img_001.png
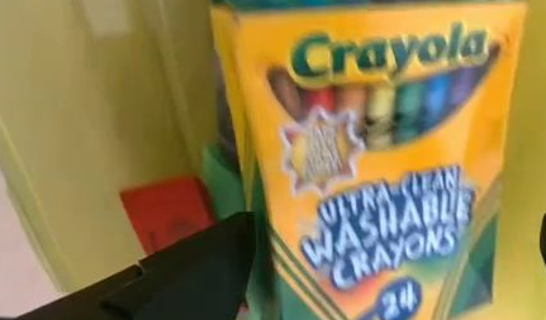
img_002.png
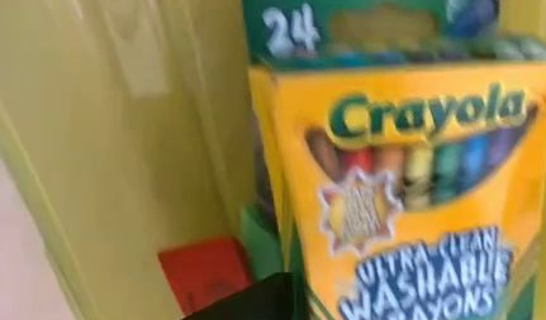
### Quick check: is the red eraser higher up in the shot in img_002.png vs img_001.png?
no

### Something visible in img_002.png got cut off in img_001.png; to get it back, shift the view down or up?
up

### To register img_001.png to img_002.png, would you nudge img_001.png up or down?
down

